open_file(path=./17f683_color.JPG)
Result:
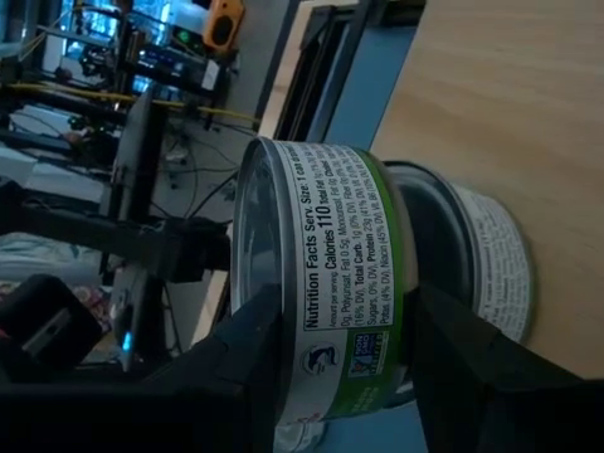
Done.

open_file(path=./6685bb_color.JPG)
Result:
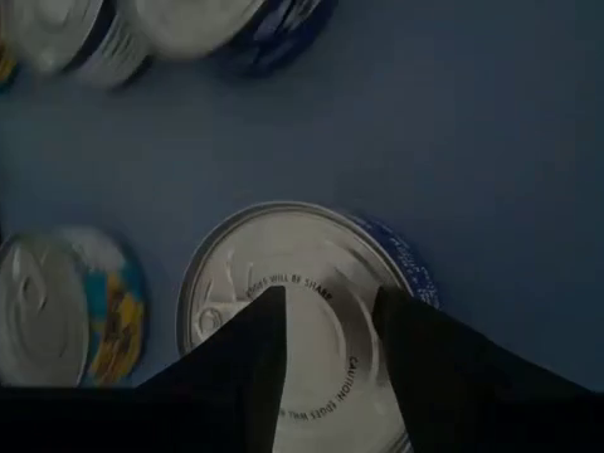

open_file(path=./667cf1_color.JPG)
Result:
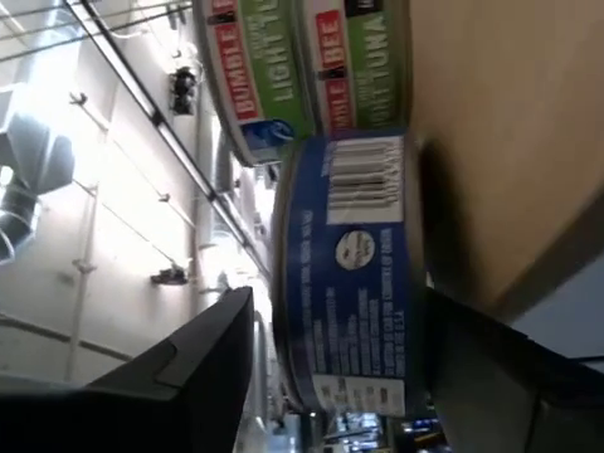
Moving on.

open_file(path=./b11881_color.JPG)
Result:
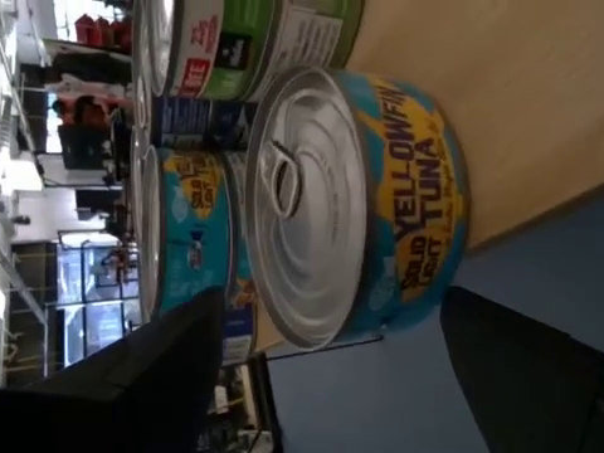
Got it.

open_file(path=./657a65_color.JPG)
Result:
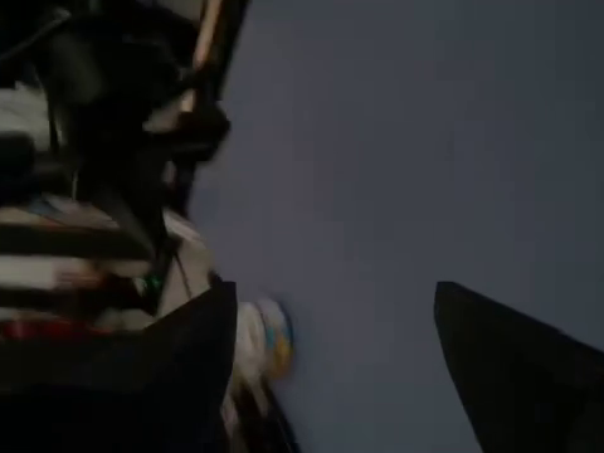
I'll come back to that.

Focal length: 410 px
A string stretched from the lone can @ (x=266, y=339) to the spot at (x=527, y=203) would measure 10.3in.
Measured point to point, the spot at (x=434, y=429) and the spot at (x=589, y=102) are 8.6in apart.
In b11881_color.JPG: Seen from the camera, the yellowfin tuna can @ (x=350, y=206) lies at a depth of 4.2in.
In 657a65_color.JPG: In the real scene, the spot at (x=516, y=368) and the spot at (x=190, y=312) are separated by 2.5in, point to point.
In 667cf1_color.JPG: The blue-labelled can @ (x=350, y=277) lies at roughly 3.7in from the camera.
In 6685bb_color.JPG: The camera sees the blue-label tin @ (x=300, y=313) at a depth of 4.5in.
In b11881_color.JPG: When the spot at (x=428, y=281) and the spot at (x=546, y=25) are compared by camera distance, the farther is the spot at (x=428, y=281).
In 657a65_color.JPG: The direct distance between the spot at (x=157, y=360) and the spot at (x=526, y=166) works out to 9.2in.
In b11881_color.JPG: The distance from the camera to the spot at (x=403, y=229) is 4.1in.
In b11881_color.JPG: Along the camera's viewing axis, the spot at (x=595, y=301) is 8.7in out.
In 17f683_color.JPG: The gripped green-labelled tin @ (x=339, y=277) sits 3.6in from the camera.
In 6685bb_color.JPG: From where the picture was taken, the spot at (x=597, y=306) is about 4.4in away.
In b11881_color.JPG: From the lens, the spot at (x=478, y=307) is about 3.5in away.
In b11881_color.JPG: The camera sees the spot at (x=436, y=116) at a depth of 4.5in.
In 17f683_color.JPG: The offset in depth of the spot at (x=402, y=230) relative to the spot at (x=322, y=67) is -17.8in.
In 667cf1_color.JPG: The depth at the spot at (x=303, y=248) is 3.8in.
